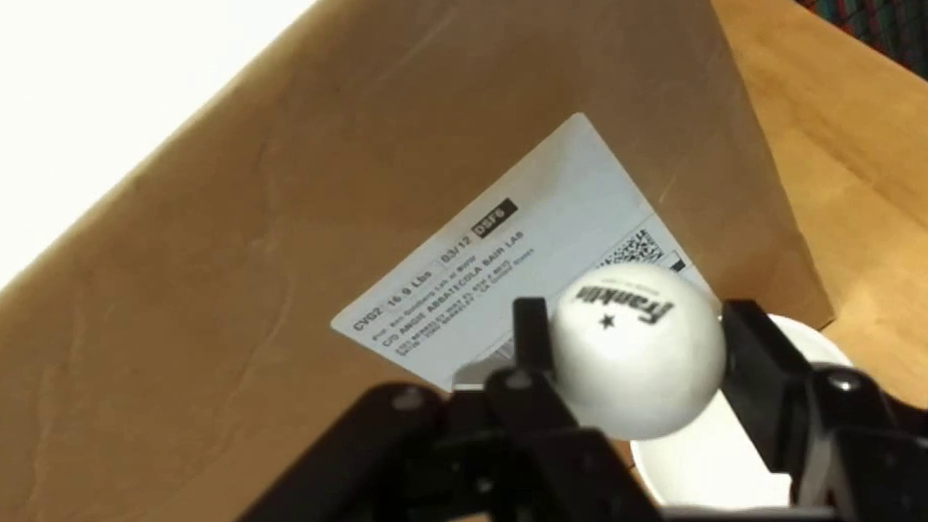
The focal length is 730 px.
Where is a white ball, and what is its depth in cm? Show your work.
Location: (640, 349)
Edge pixels: (630, 263), (647, 438)
Size in the image = sqrt((647 - 630)^2 + (438 - 263)^2) = 176 px
True size ≈ 3.8 cm
Depth = focal length * true size / size in the image = 730 * 3.8 / 176 = 15.8 cm
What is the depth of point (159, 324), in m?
0.200
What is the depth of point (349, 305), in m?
0.224
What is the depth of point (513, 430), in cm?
11.0
